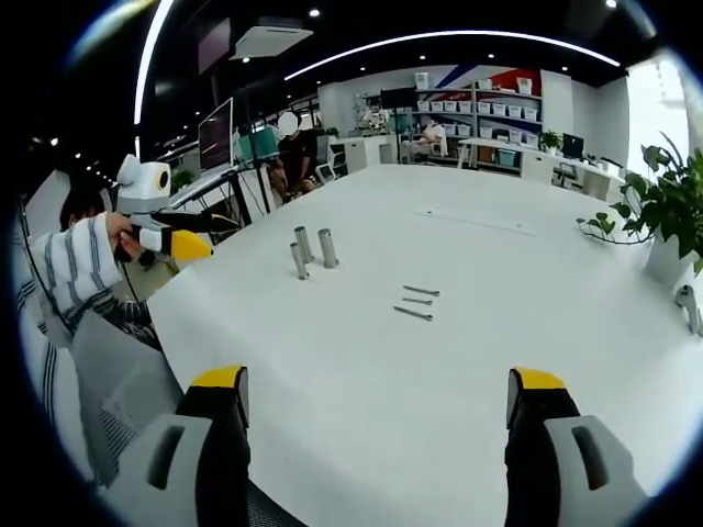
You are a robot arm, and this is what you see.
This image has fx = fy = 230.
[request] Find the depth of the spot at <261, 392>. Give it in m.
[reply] Approx. 0.209 metres.
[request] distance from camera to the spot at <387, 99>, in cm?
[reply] Approx. 317.8 centimetres.
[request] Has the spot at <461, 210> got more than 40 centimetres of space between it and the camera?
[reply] Yes.
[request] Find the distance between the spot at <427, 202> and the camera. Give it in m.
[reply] Approx. 0.600 metres.
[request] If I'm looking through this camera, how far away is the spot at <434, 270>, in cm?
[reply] Approx. 35.2 centimetres.
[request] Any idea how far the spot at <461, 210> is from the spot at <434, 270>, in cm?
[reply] Approx. 27.5 centimetres.
